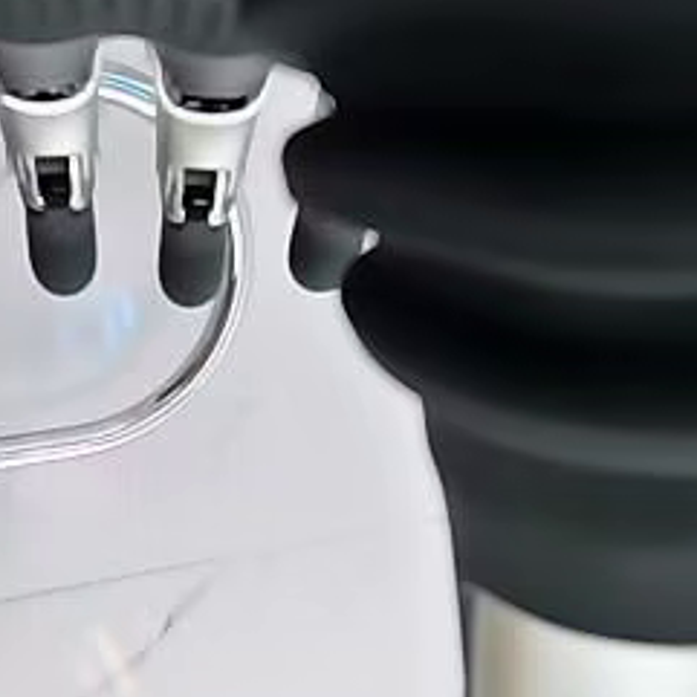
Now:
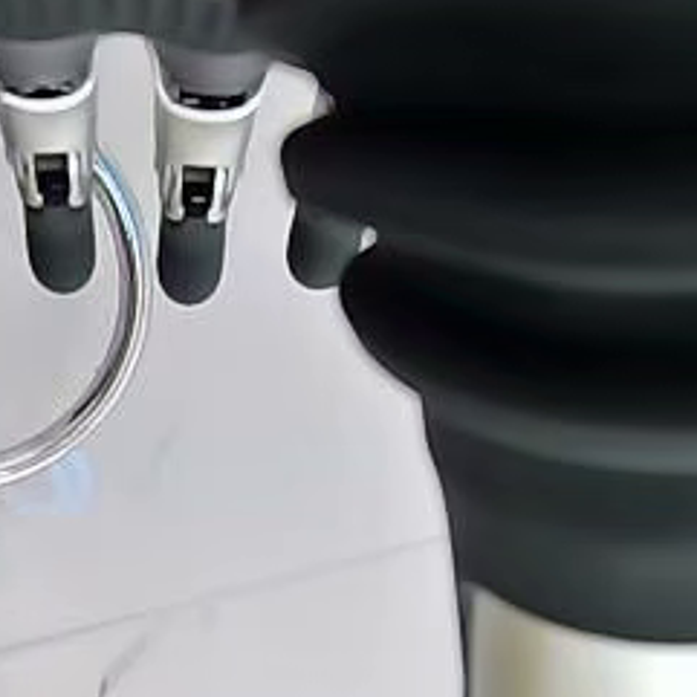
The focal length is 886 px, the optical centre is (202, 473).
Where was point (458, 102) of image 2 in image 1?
on the gripper
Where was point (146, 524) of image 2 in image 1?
[216, 482]
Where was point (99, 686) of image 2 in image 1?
[164, 622]
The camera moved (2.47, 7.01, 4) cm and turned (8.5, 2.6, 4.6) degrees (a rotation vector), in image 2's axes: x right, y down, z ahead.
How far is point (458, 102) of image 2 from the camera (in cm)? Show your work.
Match in image 1: it moves with the camera, so can't triangulate
Depth ~ 5.6 cm
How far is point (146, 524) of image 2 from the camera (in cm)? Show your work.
Match in image 1: (216, 482)
Lens distortion: small
With the camera's turn undone = (216, 482) rotated by (-8.5, -2.6, -4.6) degrees = (182, 615)
Shift in y = 615 - 524 = 91 px
Pixels from centre = 615 - 473 = 142 px
Depth = (focal length * move down - pixels from centre * move ahead) / shift = (886 * 7.01 - 142 * 4) / 91 = (6210.86 - 568) / 91 = 5642.86 / 91 = 62.0 cm
